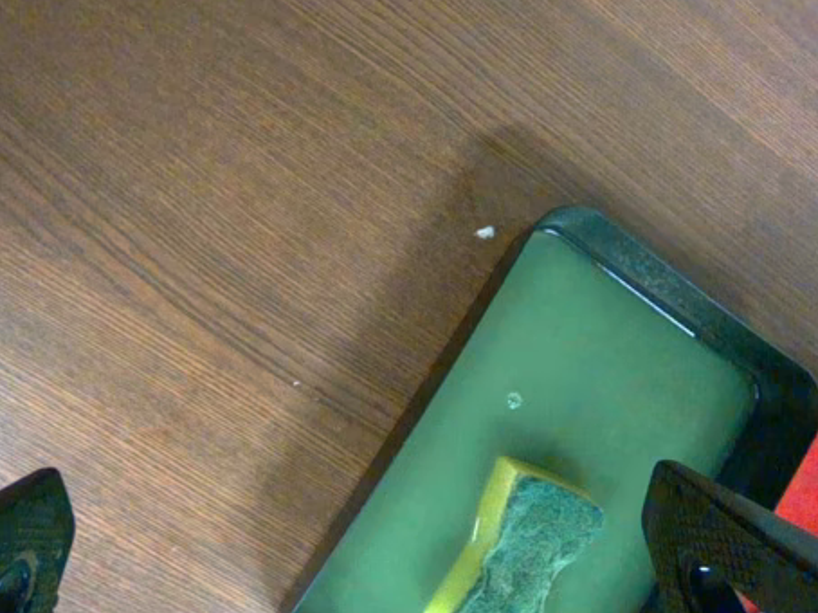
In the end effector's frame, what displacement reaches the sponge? 3.5 inches right / 6.1 inches down / 5.5 inches forward
